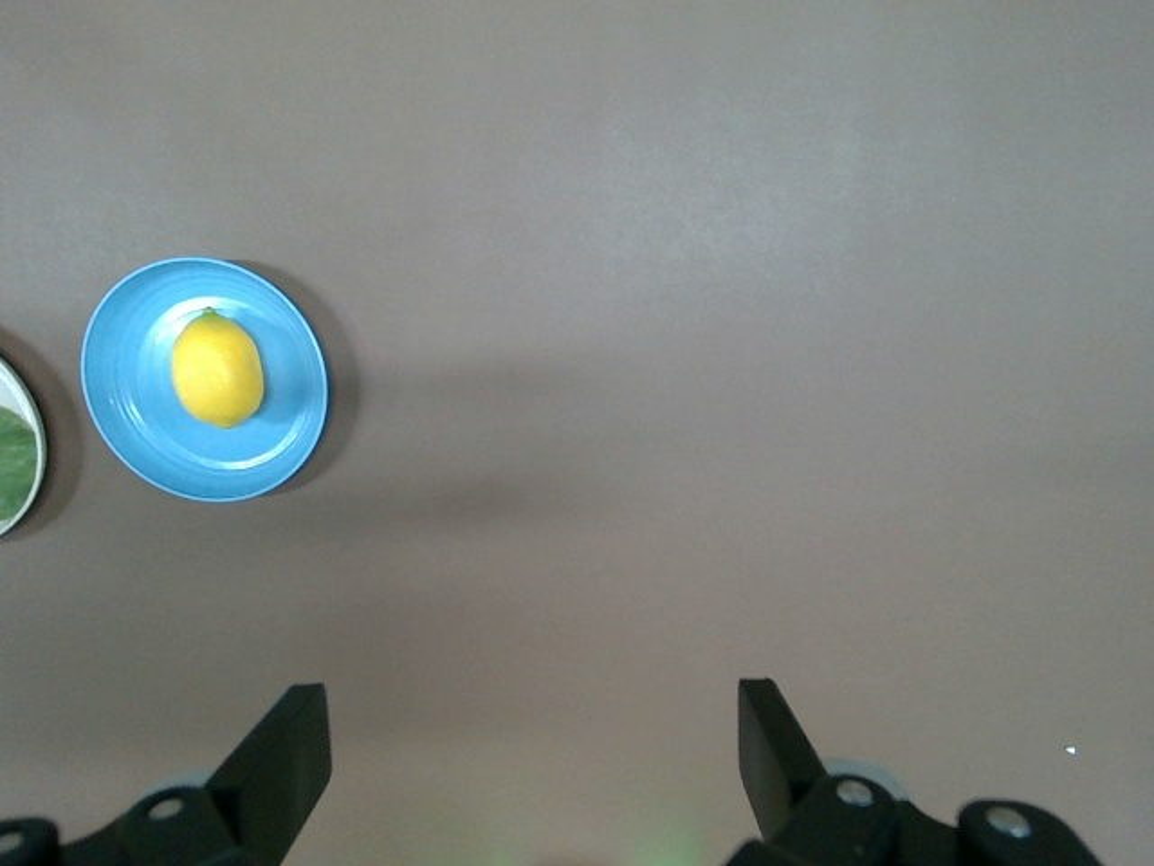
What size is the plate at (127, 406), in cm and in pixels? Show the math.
Actual size ≈ 19.8 cm
Opposite edges: (121, 279), (287, 479)
Size in pixels = √((287 − 121)² + (479 − 279)²) = 260 px
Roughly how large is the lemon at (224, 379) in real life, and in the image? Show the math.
Actual size ≈ 7.7 cm
Opposite edges: (180, 334), (256, 411)
Size in pixels = √((256 − 180)² + (411 − 334)²) = 108 px
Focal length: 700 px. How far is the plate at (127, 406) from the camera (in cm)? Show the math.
Depth = focal length × actual size ÷ size in pixels = 700 × 19.8 ÷ 260 = 53.3 cm
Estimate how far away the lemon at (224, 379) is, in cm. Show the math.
Depth = focal length × actual size ÷ size in pixels = 700 × 7.7 ÷ 108 = 49.9 cm
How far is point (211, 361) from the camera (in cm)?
51.3
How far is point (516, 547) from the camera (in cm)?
60.4
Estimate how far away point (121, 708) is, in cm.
64.1
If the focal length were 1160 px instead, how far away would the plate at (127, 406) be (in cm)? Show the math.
Depth = focal length × actual size ÷ size in pixels = 1160 × 19.8 ÷ 260 = 88.3 cm
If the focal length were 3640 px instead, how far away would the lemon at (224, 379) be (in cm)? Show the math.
Depth = focal length × actual size ÷ size in pixels = 3640 × 7.7 ÷ 108 = 259.5 cm
